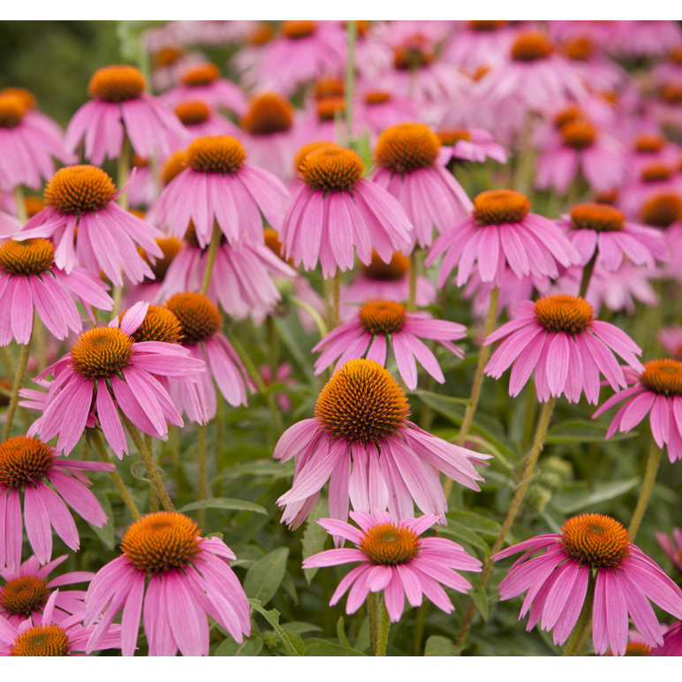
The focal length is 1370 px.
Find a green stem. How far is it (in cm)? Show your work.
Location: (646, 488)
Edge pixels: (632, 540), (657, 444)
Size in pixels = sqrt((657 - 632)^2 + (540 - 444)^2) = 99 px
True size: about 4.3 cm
Depth = focal length * true size / size in pixels = 1370 * 4.3 / 99 = 59.5 cm
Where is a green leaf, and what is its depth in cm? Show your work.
Location: (266, 575)
Edge pixels: (251, 597), (284, 548)
Size in pixels = sqrt((284 - 251)^2 + (597 - 548)^2) = 59 px
True size: about 2.5 cm
Depth = focal length * true size / size in pixels = 1370 * 2.5 / 59 = 58.1 cm
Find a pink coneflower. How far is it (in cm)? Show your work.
Location: (368, 452)
Edge pixels: (280, 438), (482, 479)
Size in pixels = sqrt((482 - 280)^2 + (479 - 438)^2) = 206 px
True size: about 8.0 cm
Depth = focal length * true size / size in pixels = 1370 * 8.0 / 206 = 53.2 cm
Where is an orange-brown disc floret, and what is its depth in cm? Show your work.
Location: (361, 403)
Edge pixels: (316, 401), (409, 407)
Size in pixels = sqrt((409 - 316)^2 + (407 - 401)^2) = 93 px
True size: about 3.6 cm
Depth = focal length * true size / size in pixels = 1370 * 3.6 / 93 = 53.0 cm
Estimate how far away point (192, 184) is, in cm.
64.2
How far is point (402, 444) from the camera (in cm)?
53.1
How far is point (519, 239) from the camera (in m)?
0.610
